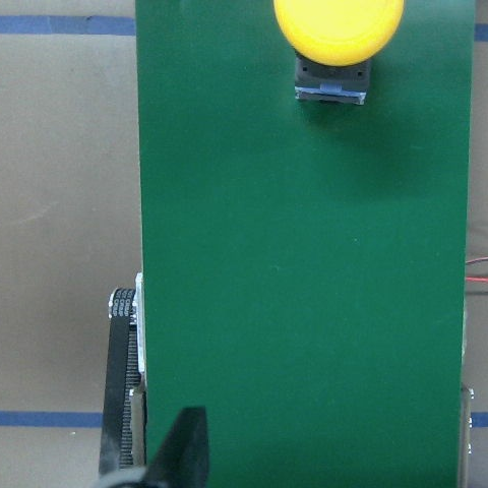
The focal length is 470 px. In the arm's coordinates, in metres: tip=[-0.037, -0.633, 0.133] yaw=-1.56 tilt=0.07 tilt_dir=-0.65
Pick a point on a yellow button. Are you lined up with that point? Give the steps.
Yellow button: pixel (337, 33)
Spot straight below the gripper: (333, 360)
Offset right in the image ≈ -0.003 m
Offset up in the image ≈ 0.125 m
Image right, in the arm's axes = (cos(yaw), sin(yaw)) = (cos(-1.56), sin(-1.56)) = (0.011, -1.000)
Image up, in the arm's axes = (-sin(yaw), cos(yaw)) = (1.000, 0.011)
Move = offset right × image right + offset up × image up = -0.003 × (0.011, -1.000) + 0.125 × (1.000, 0.011) = (0.125, 0.004) m
Goal = tip + move = (-0.037, -0.633) + (0.125, 0.004) = (0.088, -0.629) m
Length of the move = √(0.125² + 0.004²) = 0.125 m
Lined up (within 0.02 m)? 0.125 ≥ 0.02, so no
